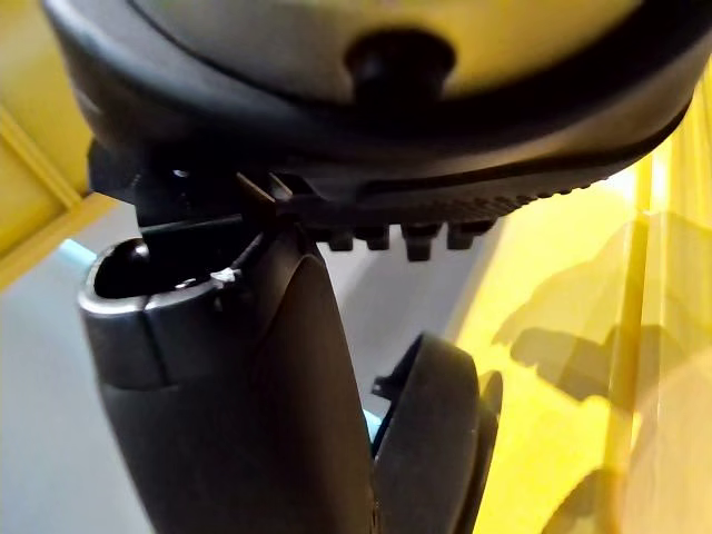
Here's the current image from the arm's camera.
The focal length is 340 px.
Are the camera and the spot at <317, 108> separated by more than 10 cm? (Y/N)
N
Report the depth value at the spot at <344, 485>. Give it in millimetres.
Looks like 78 mm.
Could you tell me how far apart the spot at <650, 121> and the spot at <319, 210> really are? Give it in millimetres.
70 mm or so.
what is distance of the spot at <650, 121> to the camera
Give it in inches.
2.6 in or so.
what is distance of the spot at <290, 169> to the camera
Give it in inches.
Its depth is about 2.5 in.
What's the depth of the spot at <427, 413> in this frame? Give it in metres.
Looks like 0.156 m.
